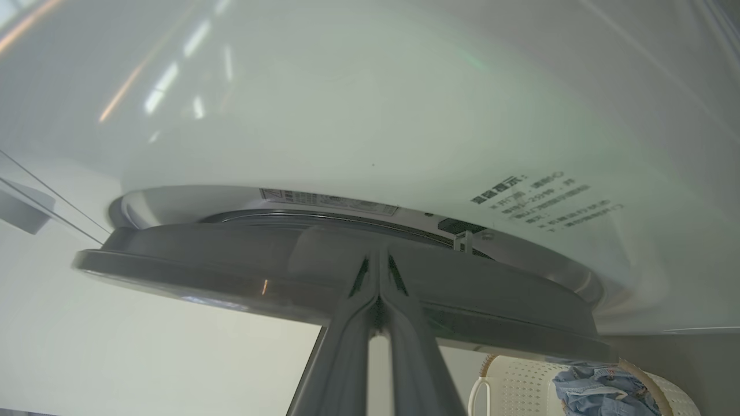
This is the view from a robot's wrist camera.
How far away from the viewer does point (594,382) sit? approximately 37.3 cm
